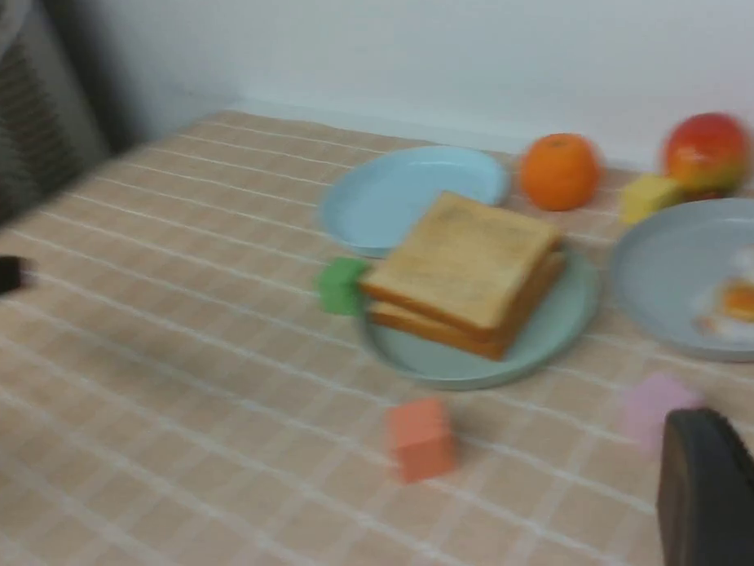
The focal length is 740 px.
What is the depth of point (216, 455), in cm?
51.7
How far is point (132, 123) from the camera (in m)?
1.23
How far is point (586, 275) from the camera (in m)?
0.59
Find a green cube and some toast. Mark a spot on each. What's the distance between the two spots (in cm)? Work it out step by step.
Green cube: at (338, 277), depth ≈ 60.9 cm
Toast: at (473, 249), depth ≈ 57.9 cm
Offset in the image plane ≈ 11.3 cm
Depth offset = 60.9 − 57.9 = 3.0 cm
Distance = √(offset in the image plane² + depth offset²) = √(11.3² + 3.0²) = 11.7 cm
